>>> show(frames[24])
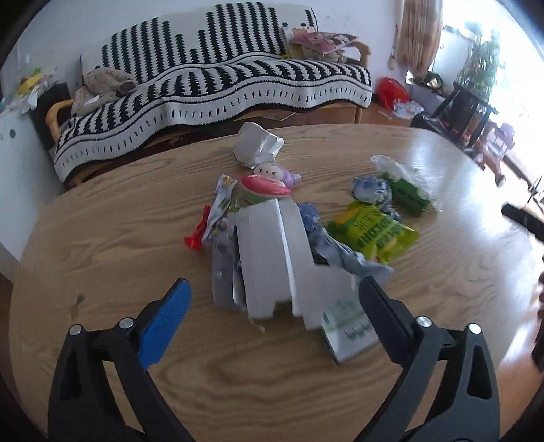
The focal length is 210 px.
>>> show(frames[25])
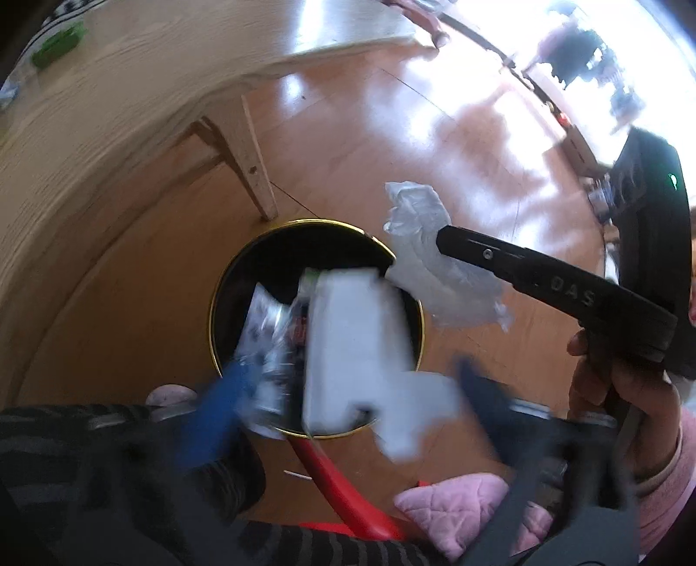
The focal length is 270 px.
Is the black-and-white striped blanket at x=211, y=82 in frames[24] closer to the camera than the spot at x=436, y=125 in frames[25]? Yep
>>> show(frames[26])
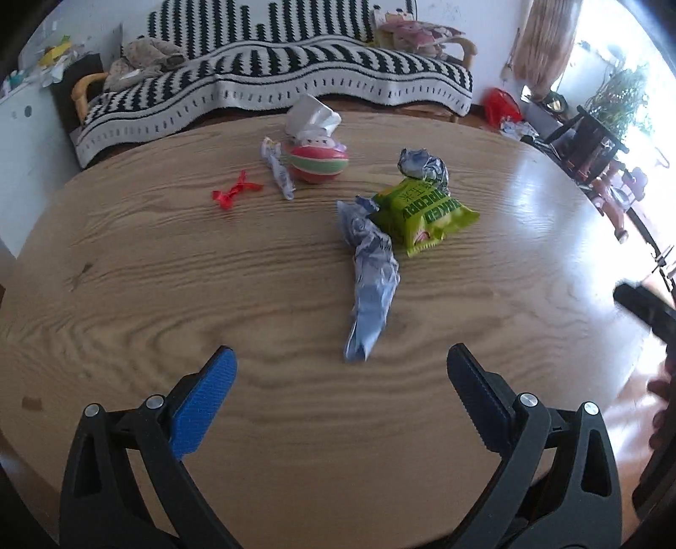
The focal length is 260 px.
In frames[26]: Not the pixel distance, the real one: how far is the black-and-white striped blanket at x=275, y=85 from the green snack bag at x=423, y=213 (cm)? 79.5 centimeters
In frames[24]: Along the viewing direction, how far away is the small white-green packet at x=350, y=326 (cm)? 14.9 centimeters
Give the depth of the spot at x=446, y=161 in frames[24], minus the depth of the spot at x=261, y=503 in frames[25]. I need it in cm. -7.6 centimeters
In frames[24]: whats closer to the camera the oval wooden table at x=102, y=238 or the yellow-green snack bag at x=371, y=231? The yellow-green snack bag
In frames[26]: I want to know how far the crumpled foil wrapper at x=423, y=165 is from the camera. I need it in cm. 21.0 centimeters
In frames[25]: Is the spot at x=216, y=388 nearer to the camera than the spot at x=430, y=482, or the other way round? The spot at x=216, y=388
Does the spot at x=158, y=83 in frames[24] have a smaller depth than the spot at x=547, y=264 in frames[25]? Nope
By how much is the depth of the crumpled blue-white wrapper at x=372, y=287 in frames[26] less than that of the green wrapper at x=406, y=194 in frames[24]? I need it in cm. 6.2 centimeters
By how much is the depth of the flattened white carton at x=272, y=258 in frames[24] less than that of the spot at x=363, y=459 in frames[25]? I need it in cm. 35.9 centimeters
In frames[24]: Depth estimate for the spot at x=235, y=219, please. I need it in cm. 19.0 centimeters
